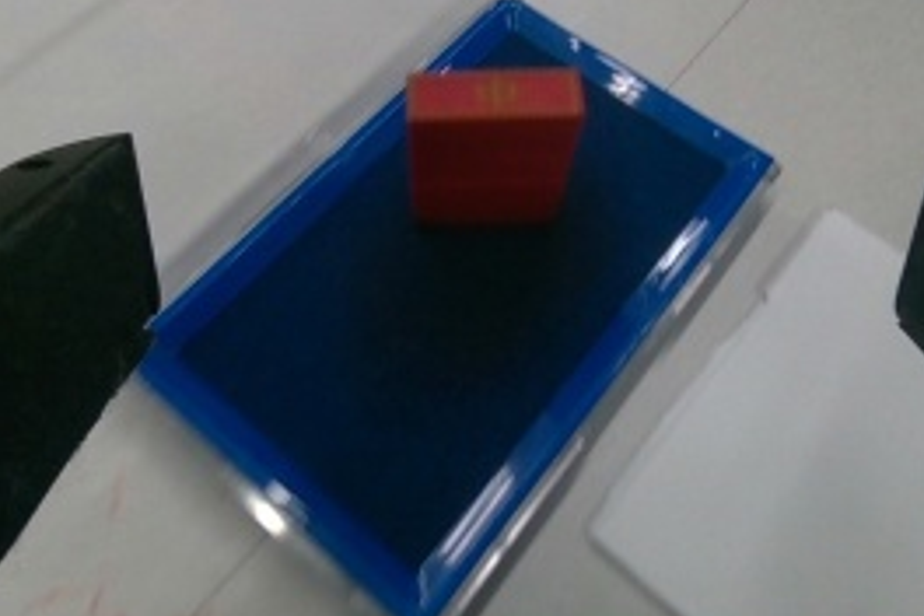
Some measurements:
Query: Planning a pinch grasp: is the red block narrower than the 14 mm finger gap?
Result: nope
